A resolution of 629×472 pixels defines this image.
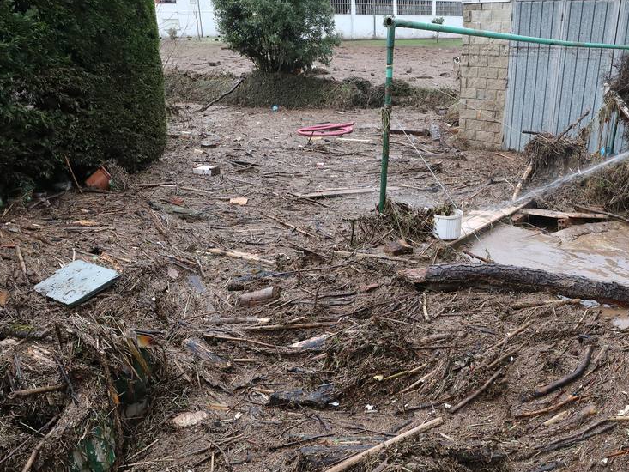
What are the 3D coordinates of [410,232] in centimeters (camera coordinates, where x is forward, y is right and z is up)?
(580, 105, 3)

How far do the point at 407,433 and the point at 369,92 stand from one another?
47.4 ft

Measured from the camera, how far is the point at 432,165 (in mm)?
9917

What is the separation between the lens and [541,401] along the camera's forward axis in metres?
3.17

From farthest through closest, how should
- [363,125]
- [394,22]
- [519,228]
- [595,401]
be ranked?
[363,125] > [519,228] > [394,22] > [595,401]

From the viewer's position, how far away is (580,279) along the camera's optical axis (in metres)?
4.34

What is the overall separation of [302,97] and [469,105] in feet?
21.5

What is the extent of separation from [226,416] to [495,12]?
972 cm

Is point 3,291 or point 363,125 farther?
point 363,125

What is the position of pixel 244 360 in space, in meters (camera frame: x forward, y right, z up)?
(4.03, -0.48, -0.90)

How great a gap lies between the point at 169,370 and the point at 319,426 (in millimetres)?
1144

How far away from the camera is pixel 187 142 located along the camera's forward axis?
1141 cm

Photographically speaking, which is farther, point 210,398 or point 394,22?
point 394,22

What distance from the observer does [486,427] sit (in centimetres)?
299

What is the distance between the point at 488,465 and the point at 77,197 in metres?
6.18

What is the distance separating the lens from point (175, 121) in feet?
45.5

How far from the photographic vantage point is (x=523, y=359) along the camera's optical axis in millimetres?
3518

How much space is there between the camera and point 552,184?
761cm

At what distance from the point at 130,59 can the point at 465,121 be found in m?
6.62

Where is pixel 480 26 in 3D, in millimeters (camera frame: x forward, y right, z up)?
(10795, 3357, 4179)

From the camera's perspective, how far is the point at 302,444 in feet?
10.0

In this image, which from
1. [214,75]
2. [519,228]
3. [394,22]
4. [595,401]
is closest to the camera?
[595,401]

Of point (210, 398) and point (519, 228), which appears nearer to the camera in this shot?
point (210, 398)
